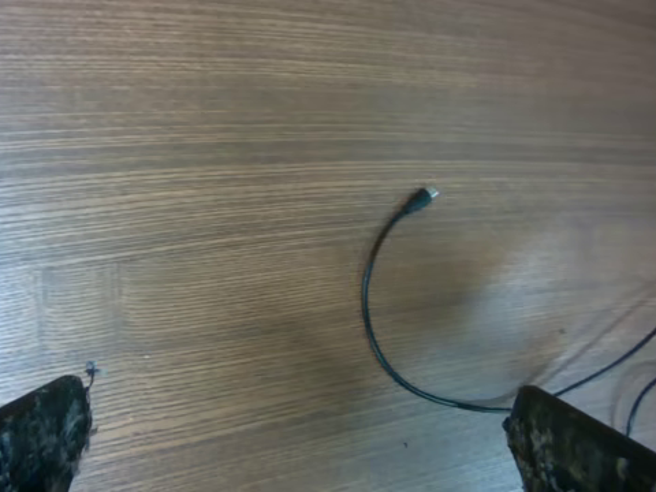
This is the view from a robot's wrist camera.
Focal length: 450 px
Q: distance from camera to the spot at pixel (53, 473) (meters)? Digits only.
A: 0.080
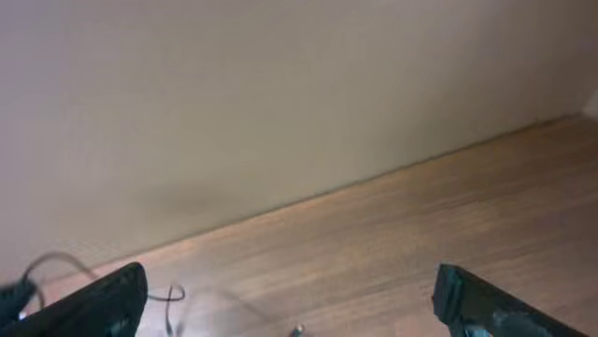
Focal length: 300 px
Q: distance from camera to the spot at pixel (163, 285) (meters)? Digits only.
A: 0.636
